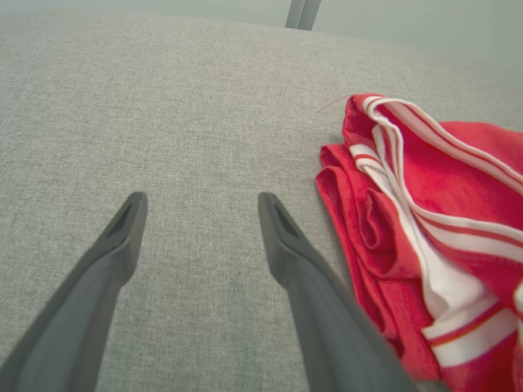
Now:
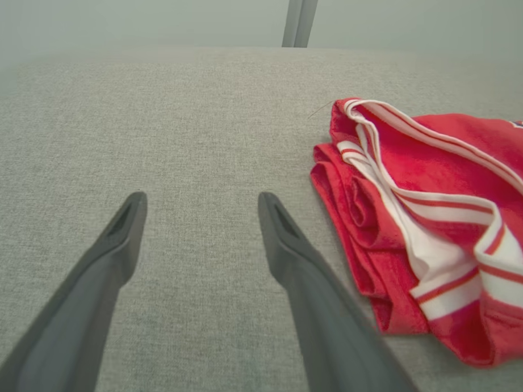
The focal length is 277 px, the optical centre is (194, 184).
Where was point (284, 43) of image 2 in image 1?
[287, 24]
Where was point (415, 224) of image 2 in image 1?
[433, 251]
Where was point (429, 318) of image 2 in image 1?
[442, 365]
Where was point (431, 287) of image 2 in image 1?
[448, 329]
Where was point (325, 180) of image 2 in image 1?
[334, 188]
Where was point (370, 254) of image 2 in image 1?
[380, 284]
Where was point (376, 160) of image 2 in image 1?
[394, 171]
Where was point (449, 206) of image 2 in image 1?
[476, 234]
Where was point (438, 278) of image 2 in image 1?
[456, 317]
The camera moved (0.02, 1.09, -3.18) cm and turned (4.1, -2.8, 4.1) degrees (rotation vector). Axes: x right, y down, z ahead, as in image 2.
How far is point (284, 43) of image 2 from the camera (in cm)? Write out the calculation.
Same point in image 1: (287, 24)
Lens distortion: small
Corrected for the turn = (287, 24) rotated by (-4.1, 2.8, -4.1) degrees = (288, 41)
Parallax in x = 288 - 284 = 4 px, too small to triangulate
Depth by eye ≈ 72.4 cm
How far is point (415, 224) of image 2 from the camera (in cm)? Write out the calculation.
Same point in image 1: (433, 251)
Lens distortion: too large to triangulate
Depth by eye ≈ 16.2 cm
